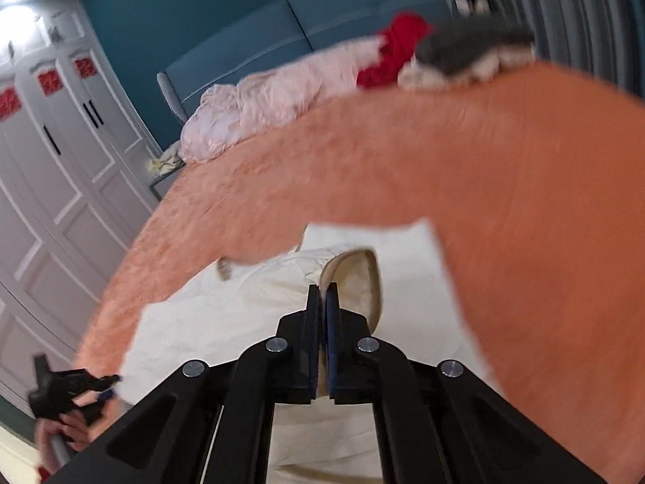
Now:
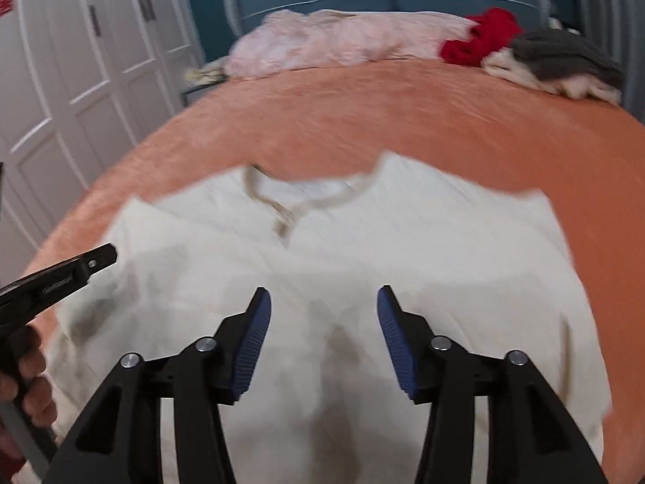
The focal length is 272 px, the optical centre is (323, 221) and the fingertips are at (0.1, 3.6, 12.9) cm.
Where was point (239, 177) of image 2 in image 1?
[216, 272]
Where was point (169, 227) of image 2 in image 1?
[180, 320]
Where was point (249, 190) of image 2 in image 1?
[225, 279]
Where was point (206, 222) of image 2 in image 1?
[204, 311]
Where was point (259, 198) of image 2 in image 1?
[234, 283]
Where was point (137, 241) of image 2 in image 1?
[160, 336]
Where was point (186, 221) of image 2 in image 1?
[190, 314]
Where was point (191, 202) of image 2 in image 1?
[188, 297]
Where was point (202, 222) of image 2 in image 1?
[201, 311]
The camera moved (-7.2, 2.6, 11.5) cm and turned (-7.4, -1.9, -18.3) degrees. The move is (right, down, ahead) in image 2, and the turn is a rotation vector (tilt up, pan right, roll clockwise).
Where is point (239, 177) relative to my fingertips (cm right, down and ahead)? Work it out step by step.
In image 1: (216, 272)
Lens distortion: too large to triangulate
Depth by eye ~ 32.3 cm
Right of the camera ~ -10.4 cm
Down from the camera ~ -5.3 cm
Offset = (right, down, depth) - fingertips = (-10.4, -5.3, 32.3) - (0.1, 3.6, 12.9) = (-10.5, -8.9, 19.4) cm
Between the fingers? no
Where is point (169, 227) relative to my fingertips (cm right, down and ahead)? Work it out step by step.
In image 1: (180, 320)
Lens distortion: too large to triangulate
Depth by eye ~ 28.1 cm
Right of the camera ~ -17.9 cm
Down from the camera ~ 0.7 cm
Offset = (right, down, depth) - fingertips = (-17.9, 0.7, 28.1) - (0.1, 3.6, 12.9) = (-18.0, -2.9, 15.2) cm
Between the fingers? no
